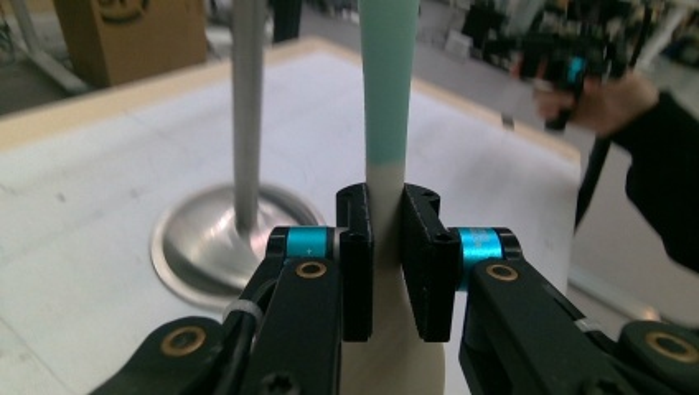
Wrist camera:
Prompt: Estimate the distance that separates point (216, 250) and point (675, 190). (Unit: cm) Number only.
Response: 48.5

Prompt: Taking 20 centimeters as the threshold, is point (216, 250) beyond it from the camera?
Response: yep

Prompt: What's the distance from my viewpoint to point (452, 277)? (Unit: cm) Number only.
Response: 7.7

